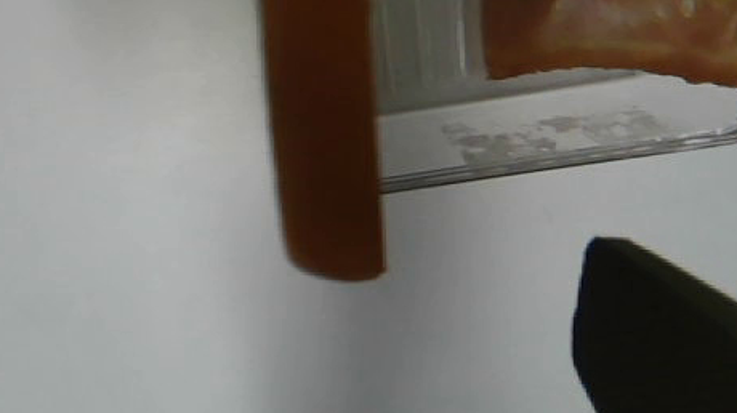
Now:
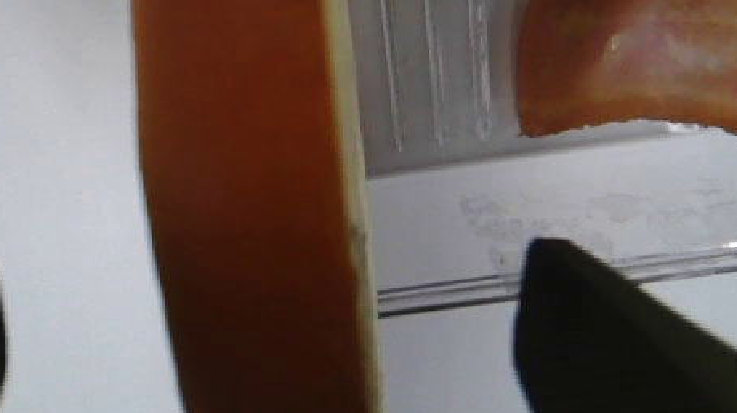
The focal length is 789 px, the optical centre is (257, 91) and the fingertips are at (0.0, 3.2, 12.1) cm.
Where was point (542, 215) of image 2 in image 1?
[503, 131]
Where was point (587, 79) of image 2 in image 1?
[538, 33]
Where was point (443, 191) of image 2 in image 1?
[428, 122]
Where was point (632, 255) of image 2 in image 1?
[570, 149]
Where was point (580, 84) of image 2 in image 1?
[534, 37]
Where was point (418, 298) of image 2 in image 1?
[410, 182]
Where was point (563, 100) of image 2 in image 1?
[520, 49]
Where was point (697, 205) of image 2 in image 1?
[621, 120]
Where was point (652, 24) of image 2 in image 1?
out of view
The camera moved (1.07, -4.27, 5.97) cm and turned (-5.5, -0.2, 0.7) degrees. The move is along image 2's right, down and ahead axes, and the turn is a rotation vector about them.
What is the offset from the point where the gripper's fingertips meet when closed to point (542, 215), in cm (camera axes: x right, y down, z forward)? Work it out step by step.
In image 1: (503, 131)
Lens distortion: small
With the camera's turn undone = (503, 131) rotated by (5.5, 0.2, -0.7) degrees = (506, 52)
Disparity in y = 52 - 215 = -163 px
Pixels from centre = 52 - 91 = -39 px
Depth = (focal length × move down - pixels from centre × move ahead) / disparity = (789 × (-4.27) - (-39) × 5.97) / (-163) = (-3369.03 - (-232.83)) / (-163) = -3136.2 / (-163) = 19.2 cm
Right of the camera = (x - centre x) × depth / focal length = (542 - 257) × 19.2 / 789 = 6.9 cm
Down from the camera = (y - centre y) × depth / focal length = (215 - 91) × 19.2 / 789 = 3.0 cm
Offset = (right, down, depth) - fingertips = (6.9, 3.0, 19.2) - (0.0, 3.2, 12.1) = (6.9, -0.2, 7.1) cm
Between the fingers? no
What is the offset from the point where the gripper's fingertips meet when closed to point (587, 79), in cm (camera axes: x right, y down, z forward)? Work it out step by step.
In image 1: (538, 33)
Lens distortion: small
With the camera's turn undone = (538, 33) rotated by (5.5, 0.2, -0.7) degrees = (543, -48)
Disparity in y = -48 - 79 = -127 px
Pixels from centre = -48 - 91 = -139 px
Depth = (focal length × move down - pixels from centre × move ahead) / disparity = (789 × (-4.27) - (-139) × 5.97) / (-127) = (-3369.03 - (-829.83)) / (-127) = -2539.2 / (-127) = 20.0 cm
Right of the camera = (x - centre x) × depth / focal length = (587 - 257) × 20.0 / 789 = 8.4 cm
Down from the camera = (y - centre y) × depth / focal length = (79 - 91) × 20.0 / 789 = -0.3 cm
Offset = (right, down, depth) - fingertips = (8.4, -0.3, 20.0) - (0.0, 3.2, 12.1) = (8.4, -3.5, 7.9) cm
Between the fingers? no
